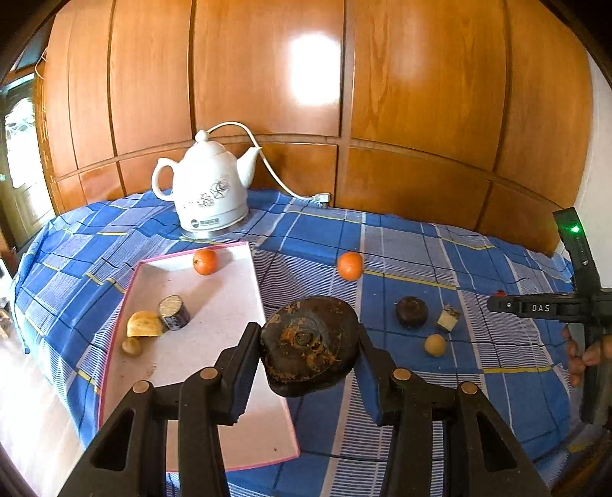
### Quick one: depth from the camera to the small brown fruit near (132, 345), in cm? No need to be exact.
20 cm

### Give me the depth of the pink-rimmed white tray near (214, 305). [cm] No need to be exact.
28 cm

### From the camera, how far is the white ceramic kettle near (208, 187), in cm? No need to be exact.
36 cm

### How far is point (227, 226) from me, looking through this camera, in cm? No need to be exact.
42 cm

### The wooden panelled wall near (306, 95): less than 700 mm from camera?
yep

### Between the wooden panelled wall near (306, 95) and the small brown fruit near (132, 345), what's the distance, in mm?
532 mm

